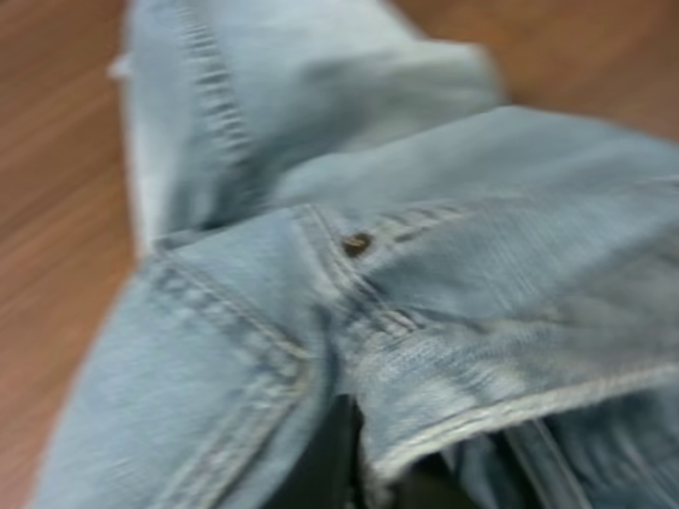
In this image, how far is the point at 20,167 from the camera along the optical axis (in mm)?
309

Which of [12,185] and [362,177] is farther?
[12,185]

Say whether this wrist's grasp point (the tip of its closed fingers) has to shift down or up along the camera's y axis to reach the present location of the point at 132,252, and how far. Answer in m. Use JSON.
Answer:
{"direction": "up", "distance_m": 0.035}

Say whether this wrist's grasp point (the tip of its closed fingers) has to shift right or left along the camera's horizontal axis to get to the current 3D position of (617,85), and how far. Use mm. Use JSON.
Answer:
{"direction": "right", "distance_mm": 146}

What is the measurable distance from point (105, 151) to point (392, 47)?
7.45 inches

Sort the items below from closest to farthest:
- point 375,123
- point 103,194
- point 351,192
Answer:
1. point 351,192
2. point 375,123
3. point 103,194

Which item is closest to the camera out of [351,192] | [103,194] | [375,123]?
[351,192]

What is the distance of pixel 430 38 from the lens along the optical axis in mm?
286

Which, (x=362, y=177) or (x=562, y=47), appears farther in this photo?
(x=562, y=47)

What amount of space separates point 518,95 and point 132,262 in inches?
9.10

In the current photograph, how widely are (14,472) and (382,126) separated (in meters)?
0.236

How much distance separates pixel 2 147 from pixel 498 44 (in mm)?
330

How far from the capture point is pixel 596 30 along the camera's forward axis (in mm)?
261

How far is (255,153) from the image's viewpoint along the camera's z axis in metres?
0.230

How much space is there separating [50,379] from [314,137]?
0.574 ft

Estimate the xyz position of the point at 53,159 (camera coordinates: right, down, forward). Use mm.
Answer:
(-182, -61, 306)

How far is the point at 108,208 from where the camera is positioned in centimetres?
27.6

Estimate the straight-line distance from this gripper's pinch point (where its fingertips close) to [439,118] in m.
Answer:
0.187

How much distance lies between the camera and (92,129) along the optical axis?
313 millimetres

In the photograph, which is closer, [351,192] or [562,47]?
[351,192]

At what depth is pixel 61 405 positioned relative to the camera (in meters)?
0.224

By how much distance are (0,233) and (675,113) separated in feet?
1.258

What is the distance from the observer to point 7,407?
0.754 feet

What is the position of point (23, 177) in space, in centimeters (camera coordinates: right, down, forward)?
(-19.9, -4.9, 30.4)

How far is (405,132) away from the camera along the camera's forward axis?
239mm

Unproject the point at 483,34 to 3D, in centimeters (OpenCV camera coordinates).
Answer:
(8.9, -13.7, 27.8)

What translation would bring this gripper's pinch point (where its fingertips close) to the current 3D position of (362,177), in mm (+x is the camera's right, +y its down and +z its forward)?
(5, -71, 129)
